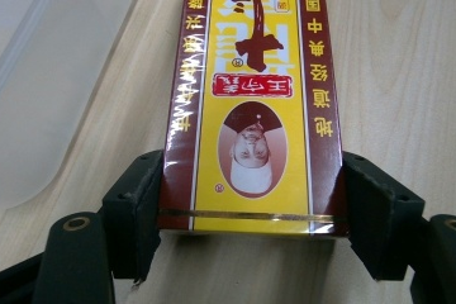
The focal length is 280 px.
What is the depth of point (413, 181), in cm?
11.1
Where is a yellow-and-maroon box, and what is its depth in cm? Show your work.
Pixel: (252, 176)
Edge pixels: (170, 118), (337, 118)
Size in the image = 337 - 170 = 167 px
Actual size ~ 5.0 cm
Depth = focal length * actual size / size in the image = 280 * 5.0 / 167 = 8.4 cm
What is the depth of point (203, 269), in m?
0.102
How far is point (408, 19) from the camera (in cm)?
13.8
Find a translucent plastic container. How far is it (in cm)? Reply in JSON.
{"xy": [34, 43], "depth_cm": 8.0}
